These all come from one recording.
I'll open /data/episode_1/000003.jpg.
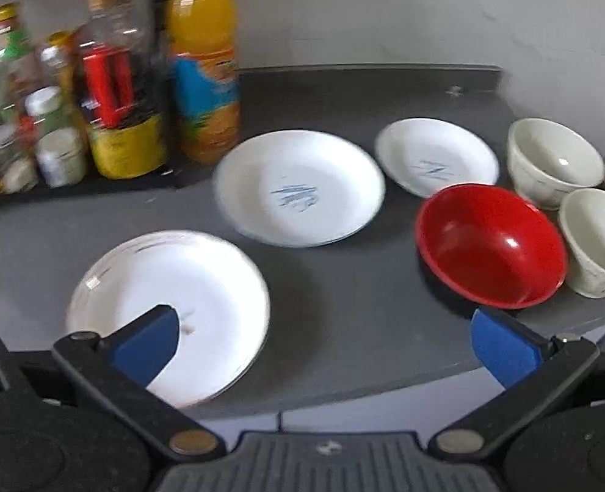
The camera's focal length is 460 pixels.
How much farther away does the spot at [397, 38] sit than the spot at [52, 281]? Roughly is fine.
0.23m

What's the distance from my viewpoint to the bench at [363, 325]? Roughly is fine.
0.47m

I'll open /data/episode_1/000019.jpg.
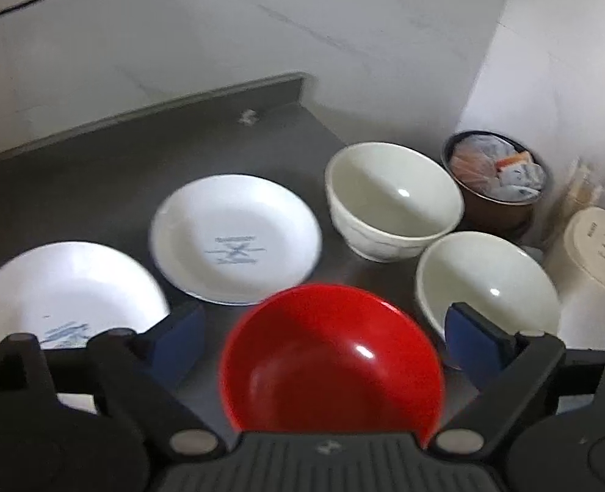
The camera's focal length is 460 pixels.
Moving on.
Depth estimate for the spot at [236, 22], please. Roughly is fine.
0.55m

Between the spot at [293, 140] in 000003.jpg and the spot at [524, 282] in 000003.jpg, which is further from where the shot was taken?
The spot at [293, 140] in 000003.jpg

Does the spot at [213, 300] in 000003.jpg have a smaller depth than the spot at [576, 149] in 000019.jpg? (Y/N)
Y

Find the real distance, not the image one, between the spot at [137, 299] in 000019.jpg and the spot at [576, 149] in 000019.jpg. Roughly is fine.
0.94m

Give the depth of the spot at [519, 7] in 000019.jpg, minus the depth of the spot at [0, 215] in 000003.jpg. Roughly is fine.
0.31m

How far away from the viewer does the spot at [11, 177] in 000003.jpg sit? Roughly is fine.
0.52m

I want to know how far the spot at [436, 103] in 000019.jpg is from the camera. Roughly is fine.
1.00m

